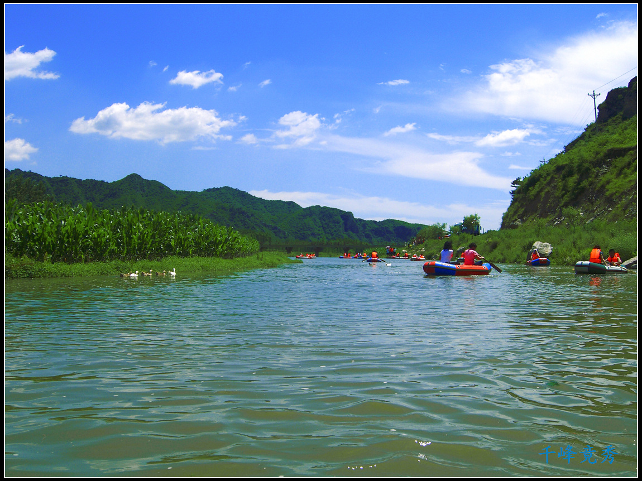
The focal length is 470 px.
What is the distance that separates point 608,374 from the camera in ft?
17.8

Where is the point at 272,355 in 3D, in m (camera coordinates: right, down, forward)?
(-0.68, 1.61, 6.52)

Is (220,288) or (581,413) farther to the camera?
(220,288)

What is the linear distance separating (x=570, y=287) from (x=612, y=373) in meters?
13.7

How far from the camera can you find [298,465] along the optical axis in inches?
125

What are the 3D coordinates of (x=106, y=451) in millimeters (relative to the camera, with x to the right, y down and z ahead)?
(-1573, 1552, 3426)

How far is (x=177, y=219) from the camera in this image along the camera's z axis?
42031mm

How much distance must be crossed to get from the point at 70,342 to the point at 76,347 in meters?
0.53

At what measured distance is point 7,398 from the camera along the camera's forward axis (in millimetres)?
4688

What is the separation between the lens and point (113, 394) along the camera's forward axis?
478 centimetres

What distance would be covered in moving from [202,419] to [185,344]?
3485 millimetres

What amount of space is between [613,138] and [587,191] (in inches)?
352

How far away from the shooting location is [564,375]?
17.7ft

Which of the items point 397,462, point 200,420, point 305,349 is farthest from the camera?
point 305,349

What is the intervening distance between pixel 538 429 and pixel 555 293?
13170mm

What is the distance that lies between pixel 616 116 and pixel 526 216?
24.2 metres

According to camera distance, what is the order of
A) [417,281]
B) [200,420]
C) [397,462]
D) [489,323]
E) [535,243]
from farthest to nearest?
[535,243]
[417,281]
[489,323]
[200,420]
[397,462]

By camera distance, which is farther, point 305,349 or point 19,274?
point 19,274

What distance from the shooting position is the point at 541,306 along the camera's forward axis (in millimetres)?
12219

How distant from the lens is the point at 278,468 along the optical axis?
3.12 m

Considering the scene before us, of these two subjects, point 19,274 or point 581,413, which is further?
point 19,274

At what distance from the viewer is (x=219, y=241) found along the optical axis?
48.8 meters

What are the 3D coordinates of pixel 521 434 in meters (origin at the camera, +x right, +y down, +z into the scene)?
(1.59, 1.54, 3.71)
